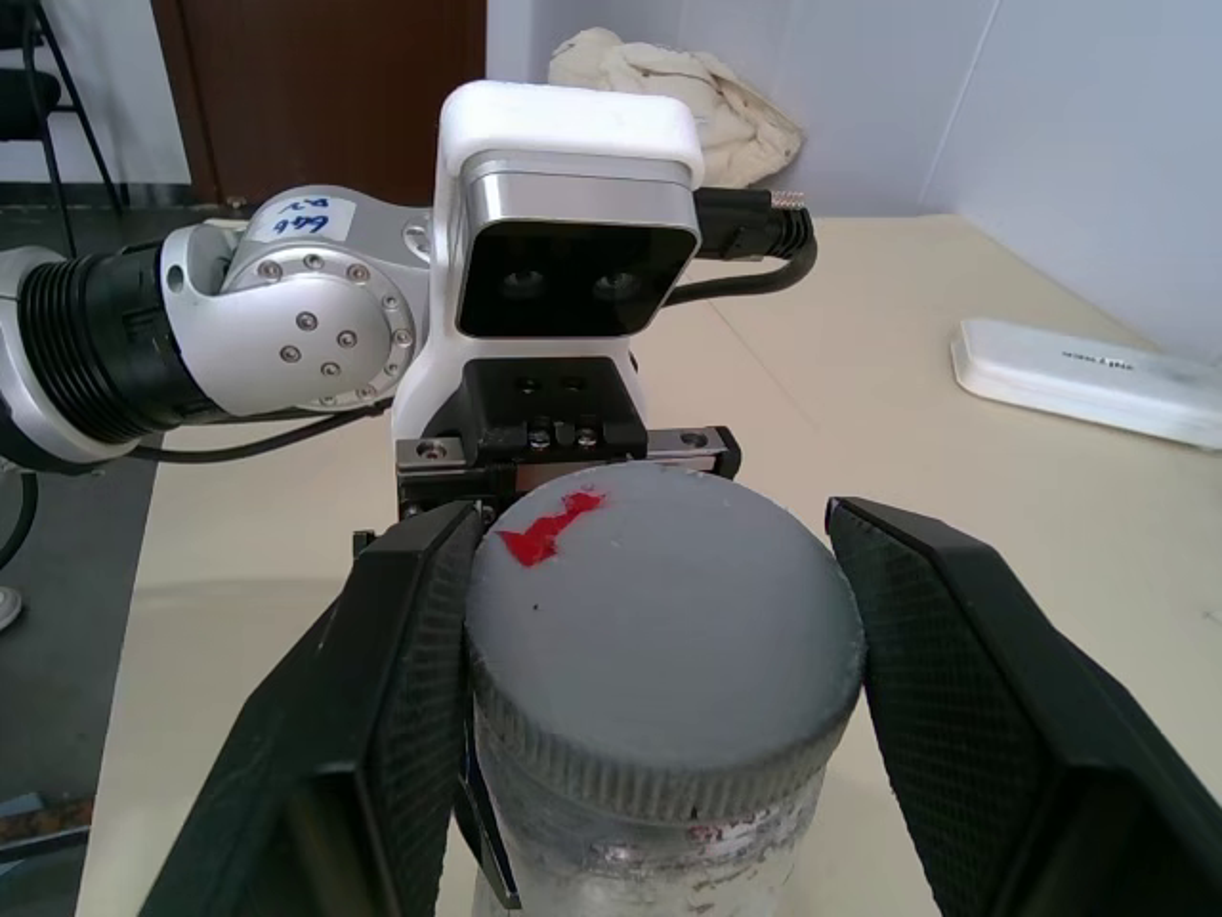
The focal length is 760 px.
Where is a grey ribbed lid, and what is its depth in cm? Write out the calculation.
Location: (659, 633)
Endpoints: (468, 608), (860, 681)
Span in pixels = sqrt((860 - 468)**2 + (681 - 608)**2) = 399 px
True span ~ 4.5 cm
Depth = focal length * true span / span in pixels = 760 * 4.5 / 399 = 8.6 cm
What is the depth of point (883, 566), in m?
0.088
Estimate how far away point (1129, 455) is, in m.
0.526
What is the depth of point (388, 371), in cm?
23.2
